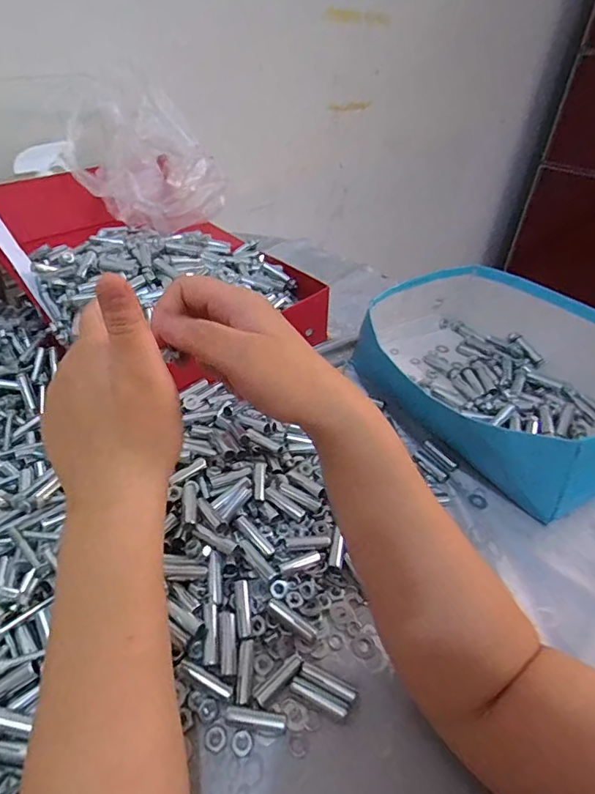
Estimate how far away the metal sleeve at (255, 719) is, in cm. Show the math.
Edge pixels: (223, 714), (287, 726)
Actual span ≈ 4.2 cm
Apparent span = √((287 − 223)² + (726 − 714)²) = 65 px
Focal length ≈ 460 px
Depth = focal length × actual span ÷ apparent span = 460 × 4.2 ÷ 65 = 29.7 cm
